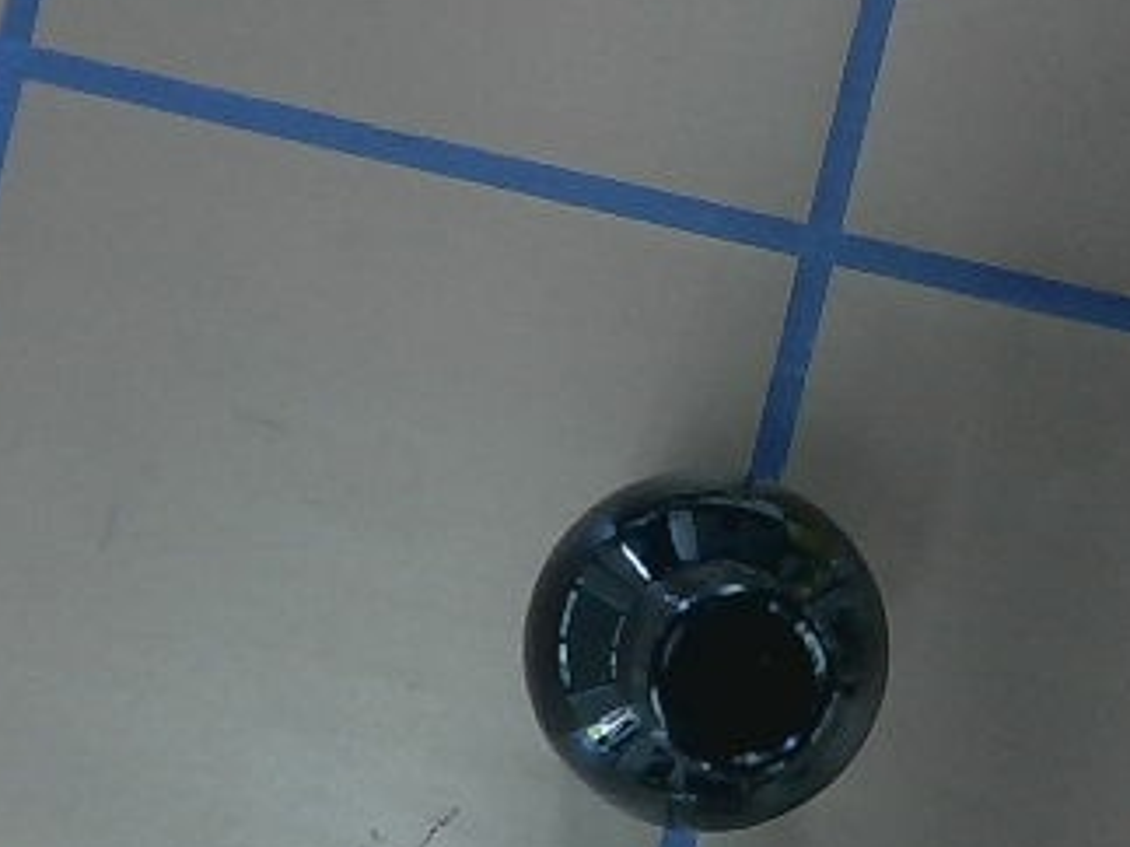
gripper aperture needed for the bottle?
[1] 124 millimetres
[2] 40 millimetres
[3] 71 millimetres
[3] 71 millimetres
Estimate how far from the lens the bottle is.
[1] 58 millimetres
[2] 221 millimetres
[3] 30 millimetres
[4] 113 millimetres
[2] 221 millimetres
